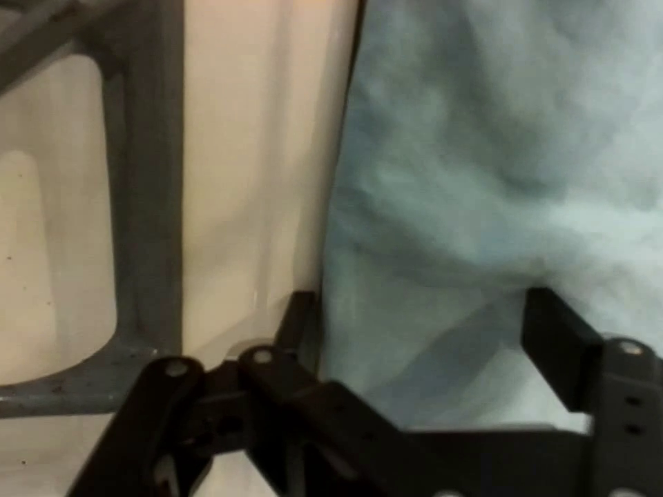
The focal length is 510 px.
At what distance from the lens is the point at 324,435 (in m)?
0.088

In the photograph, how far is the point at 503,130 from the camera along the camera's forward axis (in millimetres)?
139

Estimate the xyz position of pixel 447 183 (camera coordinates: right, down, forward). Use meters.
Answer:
(0.032, -0.018, 0.142)

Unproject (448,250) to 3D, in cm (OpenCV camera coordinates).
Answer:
(3.4, 0.1, 14.7)

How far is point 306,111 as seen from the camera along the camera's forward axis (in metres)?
0.139

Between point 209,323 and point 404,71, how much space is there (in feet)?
0.318

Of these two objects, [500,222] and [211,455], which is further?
[500,222]

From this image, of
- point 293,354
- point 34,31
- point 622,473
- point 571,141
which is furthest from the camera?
point 571,141

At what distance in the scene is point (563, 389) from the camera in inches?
5.40

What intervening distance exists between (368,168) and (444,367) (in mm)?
74

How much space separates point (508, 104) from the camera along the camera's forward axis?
0.136 m

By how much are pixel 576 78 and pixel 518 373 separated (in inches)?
3.74

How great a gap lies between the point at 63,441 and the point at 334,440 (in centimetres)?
16.0

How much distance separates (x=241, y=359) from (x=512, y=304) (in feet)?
0.291

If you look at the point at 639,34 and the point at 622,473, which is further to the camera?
the point at 639,34

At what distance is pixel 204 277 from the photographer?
15.7 cm

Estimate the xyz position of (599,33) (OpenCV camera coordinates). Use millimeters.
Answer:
(71, -57, 135)

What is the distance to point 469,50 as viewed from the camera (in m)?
0.129

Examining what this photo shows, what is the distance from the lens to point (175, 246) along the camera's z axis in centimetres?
14.8

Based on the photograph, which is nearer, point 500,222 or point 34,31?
point 34,31

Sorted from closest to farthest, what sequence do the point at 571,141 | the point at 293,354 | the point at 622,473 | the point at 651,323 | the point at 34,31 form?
the point at 622,473, the point at 34,31, the point at 293,354, the point at 571,141, the point at 651,323

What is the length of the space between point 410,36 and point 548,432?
9.5cm

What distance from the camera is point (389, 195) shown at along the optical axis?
0.457 feet
